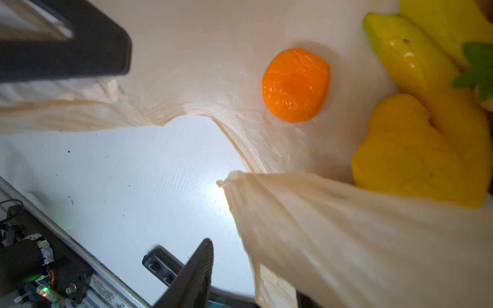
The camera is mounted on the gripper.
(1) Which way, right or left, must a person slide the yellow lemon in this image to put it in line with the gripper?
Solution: Left
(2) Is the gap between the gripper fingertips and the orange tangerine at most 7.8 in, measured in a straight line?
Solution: Yes
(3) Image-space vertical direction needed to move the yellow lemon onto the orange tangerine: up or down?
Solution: Up
